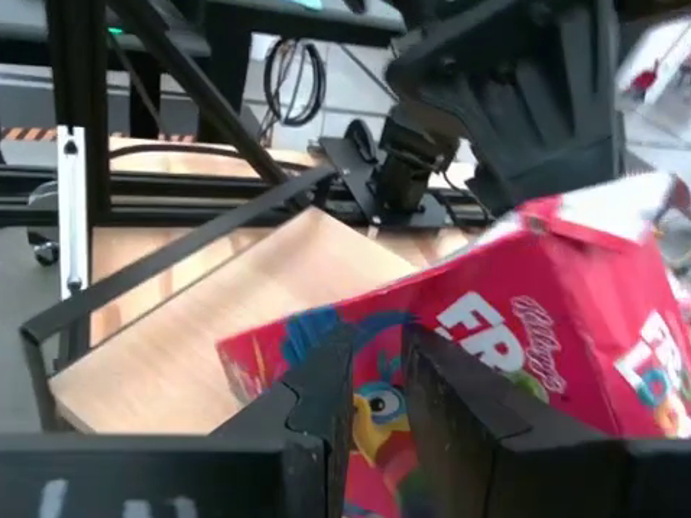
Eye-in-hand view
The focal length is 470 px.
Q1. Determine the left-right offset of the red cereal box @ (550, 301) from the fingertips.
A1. Approximately 3.3 cm to the right.

